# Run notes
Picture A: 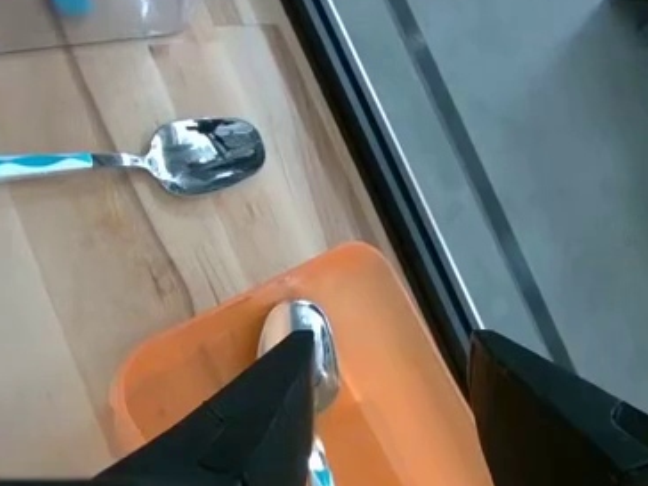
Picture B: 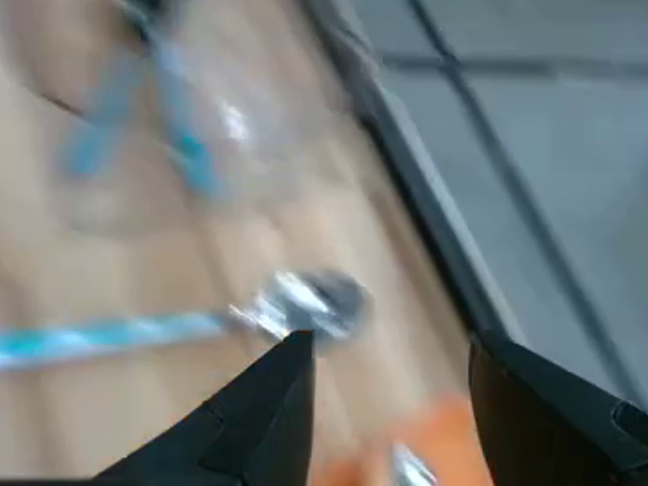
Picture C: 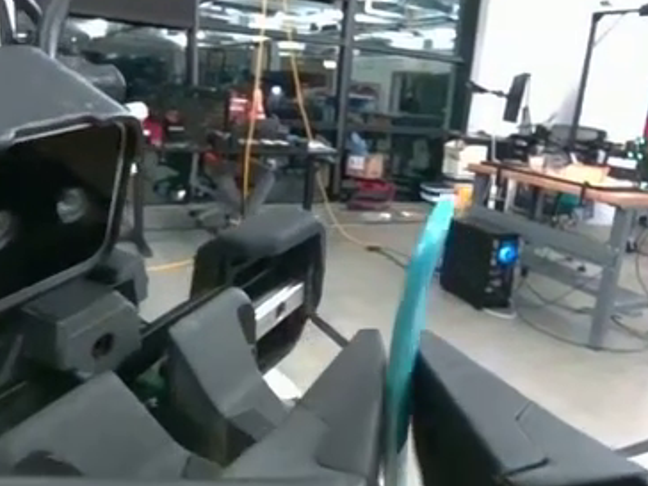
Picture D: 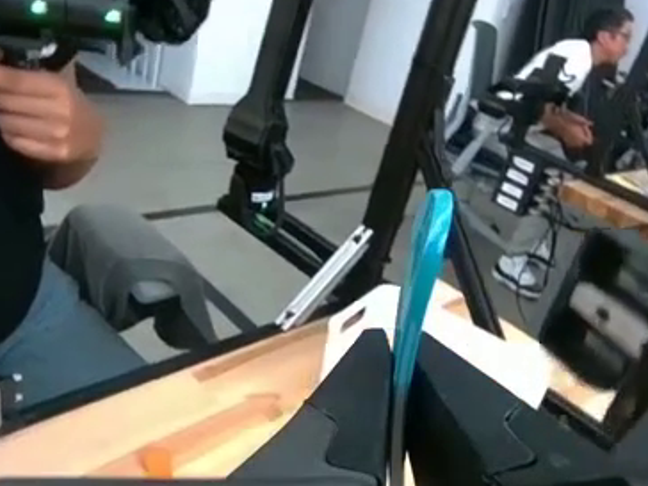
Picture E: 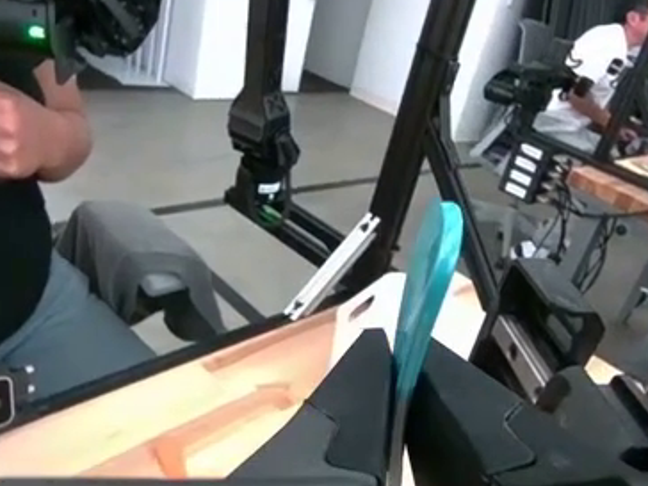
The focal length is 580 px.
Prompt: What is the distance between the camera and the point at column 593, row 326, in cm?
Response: 17.5

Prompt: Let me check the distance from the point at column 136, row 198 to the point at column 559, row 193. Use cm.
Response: 187.9

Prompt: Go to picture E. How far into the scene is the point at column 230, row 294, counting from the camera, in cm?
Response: 220.8

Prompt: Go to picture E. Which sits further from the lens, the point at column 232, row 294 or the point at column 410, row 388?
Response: point at column 232, row 294

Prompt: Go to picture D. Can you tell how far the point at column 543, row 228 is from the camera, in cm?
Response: 181.0

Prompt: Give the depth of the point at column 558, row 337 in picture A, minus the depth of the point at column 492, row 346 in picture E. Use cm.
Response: 141.4

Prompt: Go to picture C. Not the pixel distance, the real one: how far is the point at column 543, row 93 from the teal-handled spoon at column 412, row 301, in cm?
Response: 520.6

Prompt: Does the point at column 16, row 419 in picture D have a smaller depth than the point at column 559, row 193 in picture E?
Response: yes

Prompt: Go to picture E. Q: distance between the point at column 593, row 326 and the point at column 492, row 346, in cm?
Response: 4.1

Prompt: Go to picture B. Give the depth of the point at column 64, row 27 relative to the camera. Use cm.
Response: 36.5

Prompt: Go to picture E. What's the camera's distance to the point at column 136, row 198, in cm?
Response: 273.3

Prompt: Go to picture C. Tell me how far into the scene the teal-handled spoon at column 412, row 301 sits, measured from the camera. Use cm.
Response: 8.9

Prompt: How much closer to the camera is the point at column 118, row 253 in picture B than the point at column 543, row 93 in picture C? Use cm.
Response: 449.0

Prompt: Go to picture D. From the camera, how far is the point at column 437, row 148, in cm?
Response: 62.4

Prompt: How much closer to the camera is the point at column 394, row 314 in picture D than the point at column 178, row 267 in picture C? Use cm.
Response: 323.4

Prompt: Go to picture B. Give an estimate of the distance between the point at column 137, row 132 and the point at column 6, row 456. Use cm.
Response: 18.6

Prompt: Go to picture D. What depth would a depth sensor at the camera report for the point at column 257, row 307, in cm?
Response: 222.6

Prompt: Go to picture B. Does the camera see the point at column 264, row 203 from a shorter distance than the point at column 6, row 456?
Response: no

